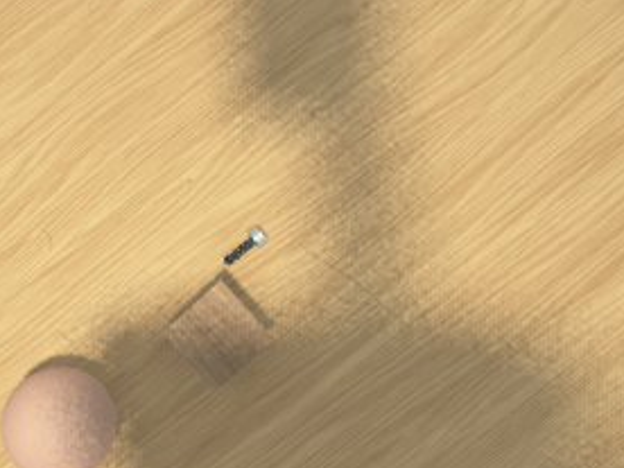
Give the depth of the bolt located at (247, 245) relative to the camera. Tell me briefly.

The bolt located at (247, 245) sits 340 millimeters from the camera.

Depth estimate for the ball located at (57, 426), please. Answer in a sentence.

The camera is separated from the ball located at (57, 426) by 266 millimeters.

Work out how far the spot at pixel (387, 360) is from the camera's viewpoint. Use a full sentence.

The distance between the camera and the spot at pixel (387, 360) comes out to 355 millimeters.

Work out how far the ball located at (57, 426) is from the spot at pixel (584, 116). Answer in a sentence.

The direct distance between the ball located at (57, 426) and the spot at pixel (584, 116) works out to 318 millimeters.

Is the spot at pixel (584, 116) more distant from the camera than 220 millimeters? Reply YES or NO.

YES

From where this photo was taken, how far away is the spot at pixel (392, 195)? Tell me briefly.

The depth of the spot at pixel (392, 195) is 366 millimeters.

